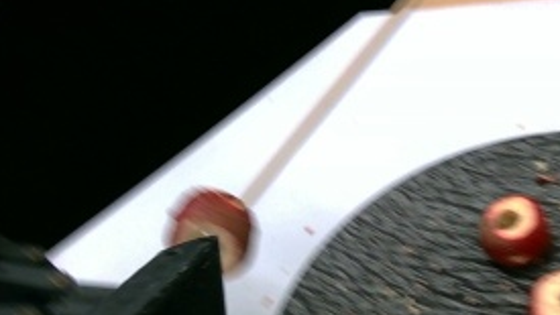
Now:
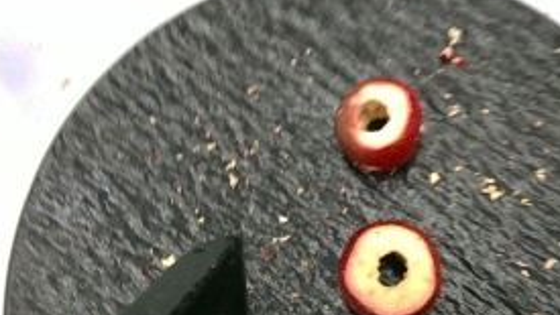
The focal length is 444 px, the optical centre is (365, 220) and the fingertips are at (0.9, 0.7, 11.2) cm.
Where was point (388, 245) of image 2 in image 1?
out of view
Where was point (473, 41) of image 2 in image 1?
[557, 163]
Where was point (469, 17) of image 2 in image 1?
[546, 152]
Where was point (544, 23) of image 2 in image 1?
out of view
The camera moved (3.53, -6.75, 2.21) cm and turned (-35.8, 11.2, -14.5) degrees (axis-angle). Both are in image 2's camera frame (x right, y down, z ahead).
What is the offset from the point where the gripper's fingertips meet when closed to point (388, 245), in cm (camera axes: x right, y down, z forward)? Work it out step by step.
In image 1: out of view, so can't triangulate
Estimated depth ≈ 12.7 cm
Right of the camera = (x - centre x) · depth / focal length = (388 - 365) · 12.7 / 444 = 0.7 cm
Down from the camera = (y - centre y) · depth / focal length = (245 - 220) · 12.7 / 444 = 0.7 cm
Offset = (right, down, depth) - fingertips = (0.7, 0.7, 12.7) - (0.9, 0.7, 11.2) = (-0.2, 0.0, 1.5) cm
Between the fingers? maybe
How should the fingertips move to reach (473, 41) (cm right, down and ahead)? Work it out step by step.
In image 1: (557, 163)
Lens distortion: small
With the camera's turn undone = (557, 163) rotated by (35.8, -11.2, 14.5) degrees = (548, -112)
Parallax in y = -112 - 41 = -153 px
Pixels from centre = -112 - 220 = -332 px
Depth = (focal length · move down - pixels from centre · move ahead) / parallax = (444 · (-6.75) - (-332) · 2.21) / (-153) = (-2997 - (-733.72)) / (-153) = -2263.28 / (-153) = 14.8 cm
Right of the camera = (x - centre x) · depth / focal length = (473 - 365) · 14.8 / 444 = 3.6 cm
Down from the camera = (y - centre y) · depth / focal length = (41 - 220) · 14.8 / 444 = -6.0 cm
Offset = (right, down, depth) - fingertips = (3.6, -6.0, 14.8) - (0.9, 0.7, 11.2) = (2.7, -6.7, 3.6) cm
Between the fingers? no
